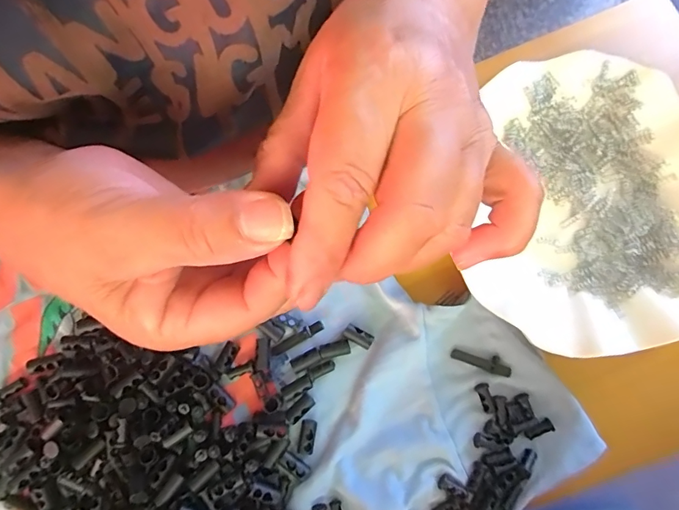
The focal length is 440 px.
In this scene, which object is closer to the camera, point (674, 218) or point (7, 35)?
point (7, 35)

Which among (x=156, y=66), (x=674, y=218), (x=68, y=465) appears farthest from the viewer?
(x=674, y=218)

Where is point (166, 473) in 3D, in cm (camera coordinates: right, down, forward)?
(-9.5, 12.0, 23.9)

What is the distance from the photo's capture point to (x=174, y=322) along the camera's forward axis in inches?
6.05

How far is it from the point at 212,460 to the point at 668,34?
42.8 centimetres

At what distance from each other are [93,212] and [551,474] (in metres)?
0.269

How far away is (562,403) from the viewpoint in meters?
0.254

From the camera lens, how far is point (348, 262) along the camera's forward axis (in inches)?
5.42

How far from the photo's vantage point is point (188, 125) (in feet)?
0.670

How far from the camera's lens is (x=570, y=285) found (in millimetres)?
269

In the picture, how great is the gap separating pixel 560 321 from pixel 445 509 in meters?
0.126

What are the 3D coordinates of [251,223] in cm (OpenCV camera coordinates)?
(-2.8, -1.0, 13.9)

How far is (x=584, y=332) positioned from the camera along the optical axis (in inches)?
9.96

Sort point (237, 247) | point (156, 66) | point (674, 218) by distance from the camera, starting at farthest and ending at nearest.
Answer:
point (674, 218), point (156, 66), point (237, 247)

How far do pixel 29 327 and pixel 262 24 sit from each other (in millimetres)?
224

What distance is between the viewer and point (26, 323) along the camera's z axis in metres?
0.263

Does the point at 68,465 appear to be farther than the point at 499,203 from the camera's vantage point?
Yes

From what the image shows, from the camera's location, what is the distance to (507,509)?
24.4 cm

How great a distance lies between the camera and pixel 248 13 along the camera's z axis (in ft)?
0.565

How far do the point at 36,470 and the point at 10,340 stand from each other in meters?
0.077

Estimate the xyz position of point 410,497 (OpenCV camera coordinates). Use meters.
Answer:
(0.040, 0.135, 0.243)

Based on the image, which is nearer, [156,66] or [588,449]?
[156,66]

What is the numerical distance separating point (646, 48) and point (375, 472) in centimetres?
37.2
